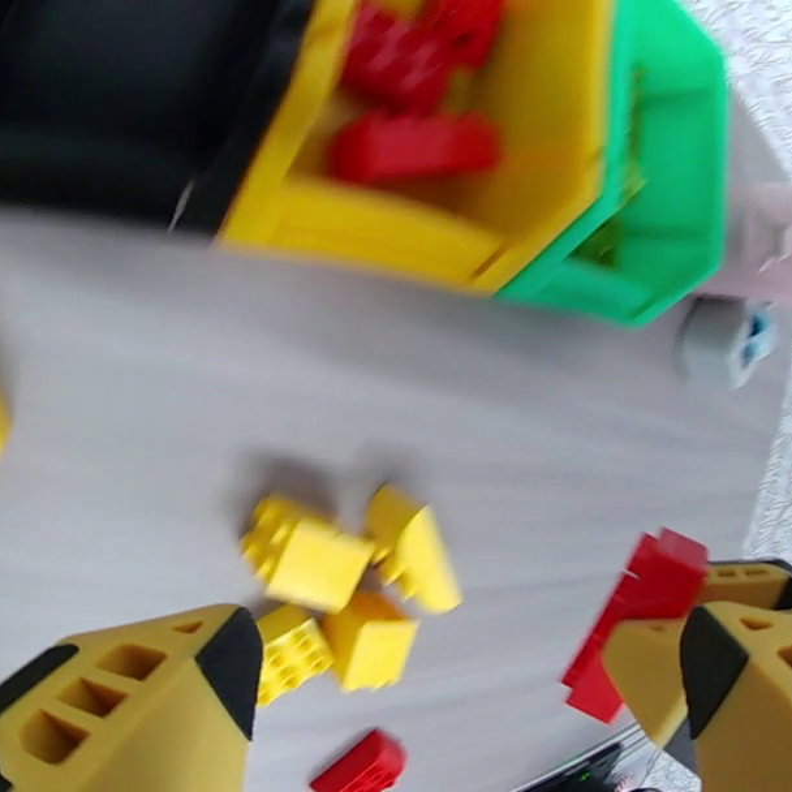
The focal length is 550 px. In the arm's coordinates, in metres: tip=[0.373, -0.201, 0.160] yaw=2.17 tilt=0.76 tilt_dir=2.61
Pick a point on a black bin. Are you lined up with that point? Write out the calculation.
Black bin: at (85, 119)
Where the gripper would land, going straight down: (211, 455)
Gap right in the picture ≈ -0.052 m
Gap up in the picture ≈ 0.130 m
Picture right, in the arm's axes = (cos(yaw), sin(yaw)) = (cos(2.17), sin(2.17)) = (-0.564, 0.826)
Picture up, in the arm's axes = (-sin(yaw), cos(yaw)) = (-0.826, -0.564)
Move = gap right × picture right + gap up × picture up = -0.052 × (-0.564, 0.826) + 0.130 × (-0.826, -0.564) = (-0.078, -0.116) m
New position = tip + move = (0.373, -0.201) + (-0.078, -0.116) = (0.295, -0.317) m
Length of the move = √((-0.078)² + (-0.116)²) = 0.140 m
Lined up (within 0.02 m)? 0.140 ≥ 0.02, so no
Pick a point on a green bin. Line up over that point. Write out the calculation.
Green bin: at (671, 197)
Where the gripper would land, going straight down: (211, 455)
Gap right in the picture ≈ 0.238 m
Gap up in the picture ≈ 0.120 m
Picture right, in the arm's axes = (cos(yaw), sin(yaw)) = (cos(2.17), sin(2.17)) = (-0.564, 0.826)
Picture up, in the arm's axes = (-sin(yaw), cos(yaw)) = (-0.826, -0.564)
Move = gap right × picture right + gap up × picture up = 0.238 × (-0.564, 0.826) + 0.120 × (-0.826, -0.564) = (-0.233, 0.129) m
New position = tip + move = (0.373, -0.201) + (-0.233, 0.129) = (0.140, -0.072) m
Length of the move = √((-0.233)² + 0.129²) = 0.266 m
Lined up before moving (within 0.02 m)? 0.266 ≥ 0.02, so no
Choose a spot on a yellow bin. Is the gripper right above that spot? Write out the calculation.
Yellow bin: at (358, 236)
Where the gripper would land, going straight down: (211, 455)
Gap right in the picture ≈ 0.043 m
Gap up in the picture ≈ 0.081 m
Picture right, in the arm's axes = (cos(yaw), sin(yaw)) = (cos(2.17), sin(2.17)) = (-0.564, 0.826)
Picture up, in the arm's axes = (-sin(yaw), cos(yaw)) = (-0.826, -0.564)
Move = gap right × picture right + gap up × picture up = 0.043 × (-0.564, 0.826) + 0.081 × (-0.826, -0.564) = (-0.091, -0.010) m
New position = tip + move = (0.373, -0.201) + (-0.091, -0.010) = (0.282, -0.211) m
Length of the move = √((-0.091)² + (-0.010)²) = 0.092 m
Lined up (within 0.02 m)? 0.092 ≥ 0.02, so no
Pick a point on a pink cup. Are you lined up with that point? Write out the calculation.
Pink cup: at (769, 236)
Where the gripper would land, going straight down: (211, 455)
Gap right in the picture ≈ 0.318 m
Gap up in the picture ≈ 0.107 m
Picture right, in the arm's axes = (cos(yaw), sin(yaw)) = (cos(2.17), sin(2.17)) = (-0.564, 0.826)
Picture up, in the arm's axes = (-sin(yaw), cos(yaw)) = (-0.826, -0.564)
Move = gap right × picture right + gap up × picture up = 0.318 × (-0.564, 0.826) + 0.107 × (-0.826, -0.564) = (-0.268, 0.202) m
New position = tip + move = (0.373, -0.201) + (-0.268, 0.202) = (0.105, 0.001) m
Length of the move = √((-0.268)² + 0.202²) = 0.336 m
Lined up (within 0.02 m)? 0.336 ≥ 0.02, so no
